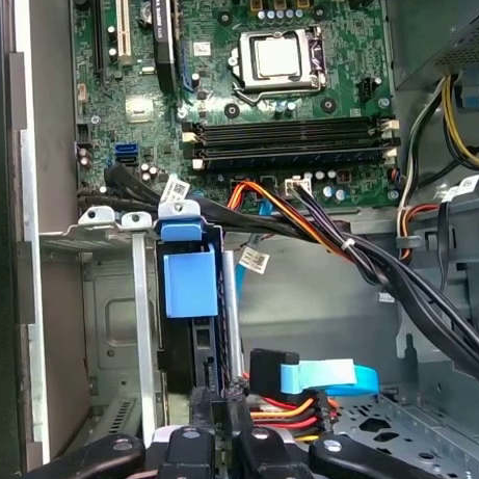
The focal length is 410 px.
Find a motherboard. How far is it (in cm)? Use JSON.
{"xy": [218, 88], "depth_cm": 31.7}
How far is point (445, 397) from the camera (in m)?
0.279
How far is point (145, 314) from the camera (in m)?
0.170
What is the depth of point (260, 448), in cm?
10.6
